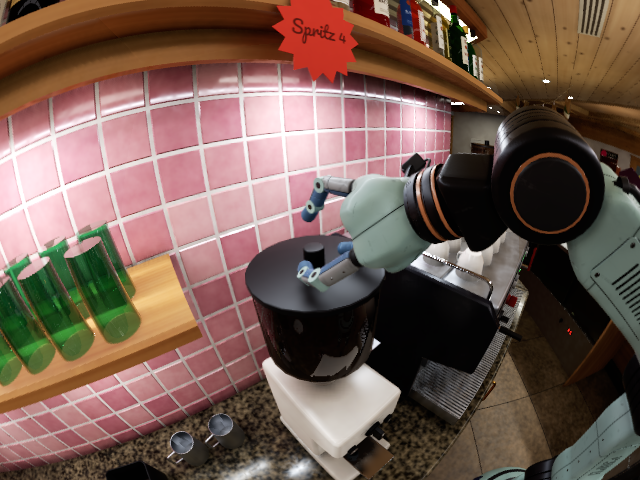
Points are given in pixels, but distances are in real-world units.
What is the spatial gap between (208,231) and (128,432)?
735 millimetres

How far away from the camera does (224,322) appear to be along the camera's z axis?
61.9 cm

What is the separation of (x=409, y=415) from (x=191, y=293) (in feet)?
2.346

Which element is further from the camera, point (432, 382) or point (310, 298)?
point (432, 382)

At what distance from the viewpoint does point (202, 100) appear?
41.8 cm

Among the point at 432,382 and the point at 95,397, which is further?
the point at 432,382

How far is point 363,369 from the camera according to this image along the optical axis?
45.6 centimetres

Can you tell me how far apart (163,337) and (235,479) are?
554 mm

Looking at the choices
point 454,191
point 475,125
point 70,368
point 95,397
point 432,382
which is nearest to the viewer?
point 454,191

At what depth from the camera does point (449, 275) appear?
0.490 meters

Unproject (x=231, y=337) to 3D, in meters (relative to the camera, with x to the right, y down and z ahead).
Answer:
(-0.250, 0.276, 0.651)

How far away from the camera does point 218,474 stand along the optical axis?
44.7 centimetres

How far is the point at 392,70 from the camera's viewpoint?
480 mm

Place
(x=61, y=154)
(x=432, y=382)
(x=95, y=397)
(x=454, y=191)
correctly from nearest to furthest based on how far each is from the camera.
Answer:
(x=454, y=191) < (x=61, y=154) < (x=95, y=397) < (x=432, y=382)

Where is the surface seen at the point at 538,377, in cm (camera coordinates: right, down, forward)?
(186.2, 117.2, 135.3)

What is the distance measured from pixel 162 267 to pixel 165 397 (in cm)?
45.7

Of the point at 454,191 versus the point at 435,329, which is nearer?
the point at 454,191

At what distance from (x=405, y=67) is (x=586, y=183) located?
593mm

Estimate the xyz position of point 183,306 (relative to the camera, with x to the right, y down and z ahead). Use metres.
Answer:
(-0.197, 0.096, 0.320)

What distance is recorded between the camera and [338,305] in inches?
10.36

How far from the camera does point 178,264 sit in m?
0.496

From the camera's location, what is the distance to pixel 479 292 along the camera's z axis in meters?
0.428

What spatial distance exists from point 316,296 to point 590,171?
10.56 inches
